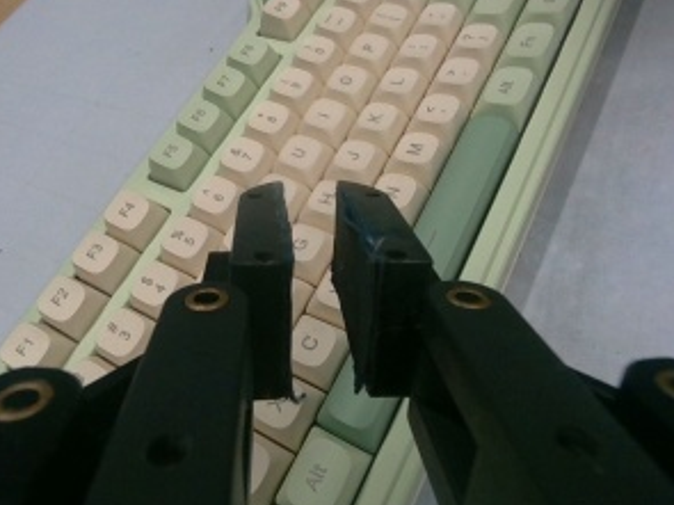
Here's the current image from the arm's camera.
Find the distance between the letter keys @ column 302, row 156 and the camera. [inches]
roughly 7.0 in

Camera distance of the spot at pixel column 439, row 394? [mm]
roughly 82 mm

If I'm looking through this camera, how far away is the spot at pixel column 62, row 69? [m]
roughly 0.298 m

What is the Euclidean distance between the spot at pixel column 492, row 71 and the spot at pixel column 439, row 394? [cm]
roughly 14.7 cm

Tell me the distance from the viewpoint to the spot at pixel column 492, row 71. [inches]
roughly 7.5 in

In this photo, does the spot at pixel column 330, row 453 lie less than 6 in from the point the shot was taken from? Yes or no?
yes

